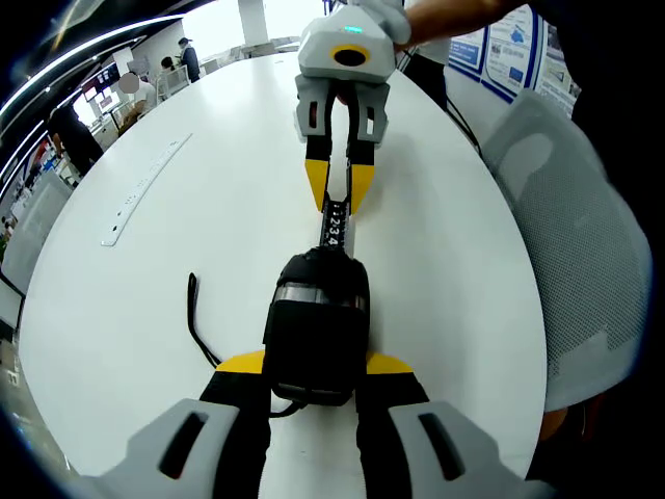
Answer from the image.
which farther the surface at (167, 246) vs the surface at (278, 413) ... the surface at (167, 246)
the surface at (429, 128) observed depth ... 13.5 inches
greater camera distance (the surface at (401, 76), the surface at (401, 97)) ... the surface at (401, 76)
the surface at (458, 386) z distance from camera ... 5.3 inches
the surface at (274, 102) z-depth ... 17.2 inches
